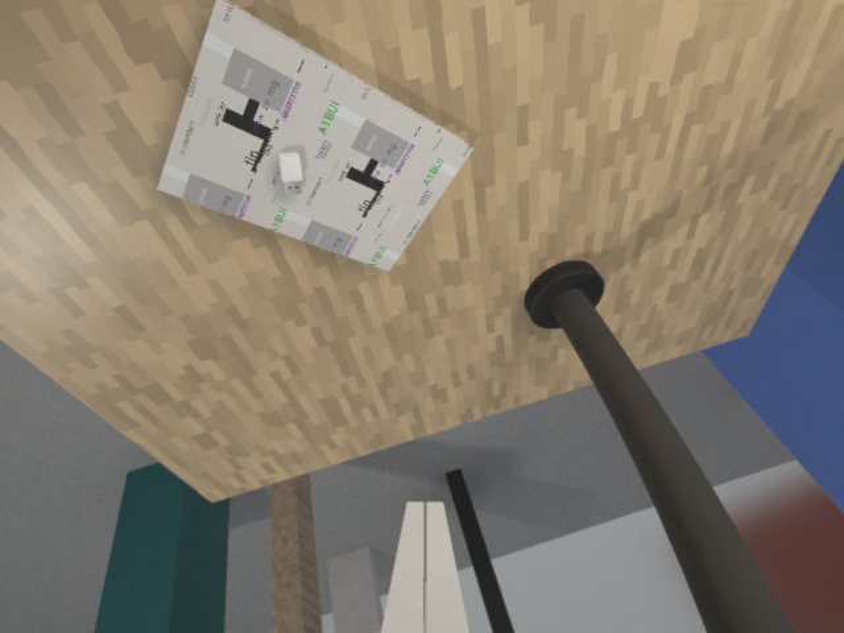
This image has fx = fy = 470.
how much sideways and how much vertical for the gripper to target the book
A) right by 3.0 in; down by 2.9 in
B) right by 3.0 in; up by 2.9 in
C) left by 3.0 in; down by 2.9 in
D) left by 3.0 in; up by 2.9 in

D)

What's the sideways correction so the jaws line up with point (442, 82)?

Right by 0.5 in

I need the approach-axis distance from the fingertips to the book.
A) 6.0 in
B) 10.5 in

B)

how much further does the gripper need to advance to be level with the plug
A) 10.3 in
B) 17.5 in

A)

